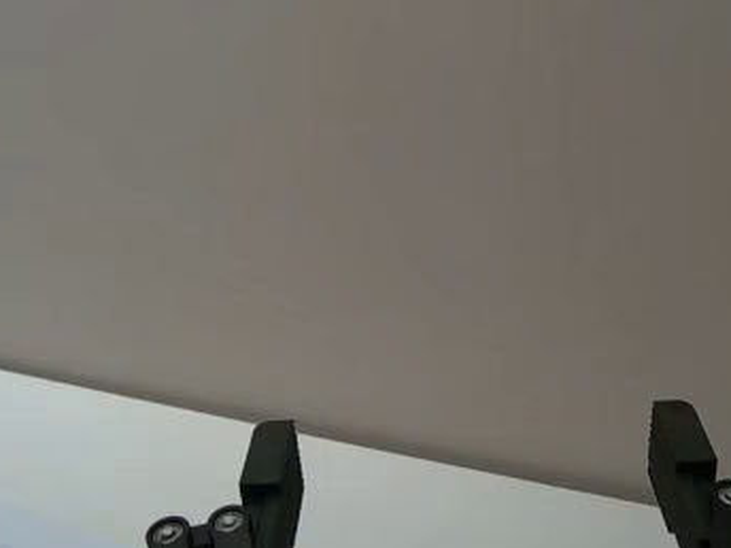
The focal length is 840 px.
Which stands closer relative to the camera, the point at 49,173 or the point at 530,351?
the point at 530,351

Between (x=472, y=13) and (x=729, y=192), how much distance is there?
14.2 centimetres

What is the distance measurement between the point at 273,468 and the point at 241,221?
0.35 metres

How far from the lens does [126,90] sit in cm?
48.6

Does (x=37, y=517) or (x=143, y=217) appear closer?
(x=37, y=517)

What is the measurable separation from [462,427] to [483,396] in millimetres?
28

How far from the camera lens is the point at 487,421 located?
47.2 cm

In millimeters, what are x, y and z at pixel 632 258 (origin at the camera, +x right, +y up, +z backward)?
(128, 8, -391)

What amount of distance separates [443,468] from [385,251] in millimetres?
132

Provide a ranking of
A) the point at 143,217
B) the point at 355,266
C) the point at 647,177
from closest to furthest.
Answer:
1. the point at 647,177
2. the point at 355,266
3. the point at 143,217

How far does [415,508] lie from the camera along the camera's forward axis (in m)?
0.46

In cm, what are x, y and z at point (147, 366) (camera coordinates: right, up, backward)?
(-14.2, -6.0, -57.6)

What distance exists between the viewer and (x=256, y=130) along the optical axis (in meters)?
0.46

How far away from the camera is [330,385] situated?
1.687 feet

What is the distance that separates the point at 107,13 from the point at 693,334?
35.5 centimetres

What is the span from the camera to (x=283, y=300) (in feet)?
1.65

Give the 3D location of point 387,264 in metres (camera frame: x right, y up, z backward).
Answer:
(0.013, 0.006, -0.458)

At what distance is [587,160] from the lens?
0.38m

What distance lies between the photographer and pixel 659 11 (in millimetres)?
338

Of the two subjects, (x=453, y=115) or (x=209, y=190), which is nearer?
(x=453, y=115)

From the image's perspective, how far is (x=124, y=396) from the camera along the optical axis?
0.57m

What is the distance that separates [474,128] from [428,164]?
0.03 metres

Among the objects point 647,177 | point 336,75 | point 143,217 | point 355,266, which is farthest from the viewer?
point 143,217
